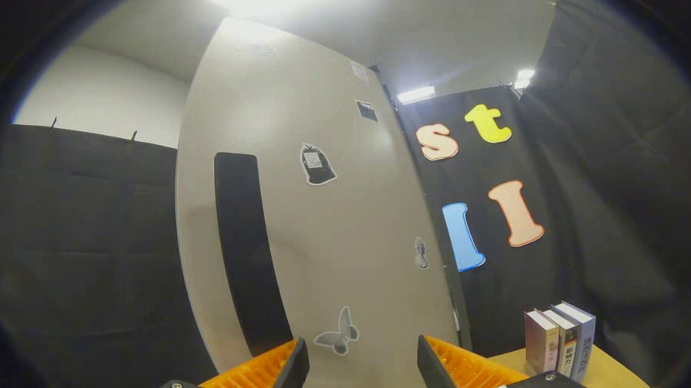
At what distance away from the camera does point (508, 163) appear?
991 mm

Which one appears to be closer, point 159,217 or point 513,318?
point 513,318

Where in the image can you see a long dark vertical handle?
[246,246]

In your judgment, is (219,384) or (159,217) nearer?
(219,384)

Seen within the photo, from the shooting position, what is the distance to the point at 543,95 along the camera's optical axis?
85.6 centimetres

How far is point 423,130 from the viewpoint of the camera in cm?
126.4

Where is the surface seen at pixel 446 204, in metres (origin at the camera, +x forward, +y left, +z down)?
(1.061, -0.446, 0.041)

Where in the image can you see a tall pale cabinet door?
(326, 253)

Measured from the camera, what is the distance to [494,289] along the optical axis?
2.690 ft

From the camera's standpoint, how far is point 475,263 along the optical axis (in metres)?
0.902

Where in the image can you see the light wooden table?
(619, 381)

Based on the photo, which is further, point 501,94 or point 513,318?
point 501,94

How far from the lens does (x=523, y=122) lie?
1.024 m

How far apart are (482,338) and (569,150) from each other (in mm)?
1014

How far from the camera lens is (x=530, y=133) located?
0.986m

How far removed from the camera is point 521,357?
0.415 metres

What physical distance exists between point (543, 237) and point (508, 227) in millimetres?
167

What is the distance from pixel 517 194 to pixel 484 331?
68.6cm

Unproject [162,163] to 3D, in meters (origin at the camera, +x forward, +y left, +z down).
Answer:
(1.154, 1.029, -0.250)

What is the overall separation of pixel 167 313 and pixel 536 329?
1.285 meters
